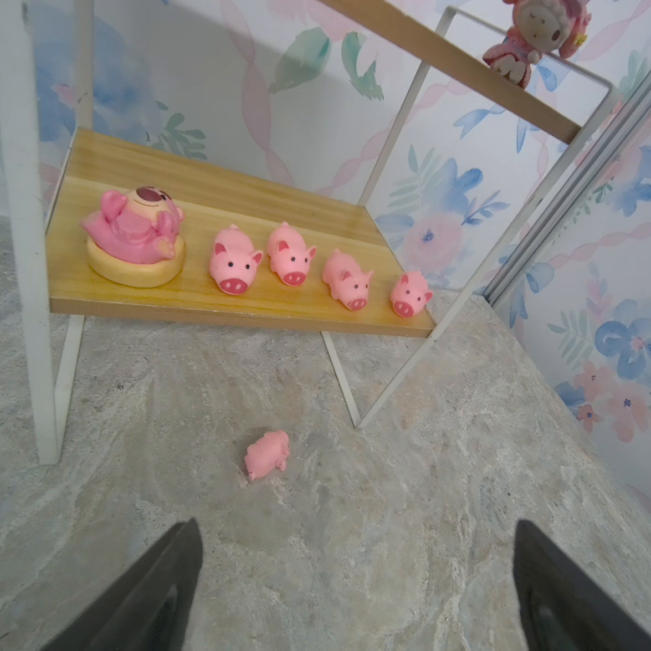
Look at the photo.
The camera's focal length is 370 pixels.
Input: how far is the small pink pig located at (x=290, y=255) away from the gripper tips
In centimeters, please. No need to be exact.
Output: 21 cm, roughly.
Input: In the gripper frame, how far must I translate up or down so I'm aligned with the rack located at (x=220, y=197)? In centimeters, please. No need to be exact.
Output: The up/down offset of the rack located at (x=220, y=197) from the tool axis, in the tool frame, is 3 cm up.
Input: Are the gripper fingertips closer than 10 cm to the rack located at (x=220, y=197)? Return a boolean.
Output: false
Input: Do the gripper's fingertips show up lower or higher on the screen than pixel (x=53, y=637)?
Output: The gripper's fingertips are higher in the image.
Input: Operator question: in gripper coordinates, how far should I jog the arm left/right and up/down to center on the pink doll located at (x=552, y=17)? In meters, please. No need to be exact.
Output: The gripper should go 0.12 m right and 0.14 m up.
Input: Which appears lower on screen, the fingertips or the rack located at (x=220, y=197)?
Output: In the photo, the fingertips appear lower than the rack located at (x=220, y=197).
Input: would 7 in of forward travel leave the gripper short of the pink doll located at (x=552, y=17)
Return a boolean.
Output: true
